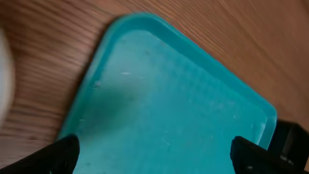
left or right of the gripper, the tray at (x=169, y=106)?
right
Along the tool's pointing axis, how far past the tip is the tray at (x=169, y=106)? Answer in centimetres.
10.9
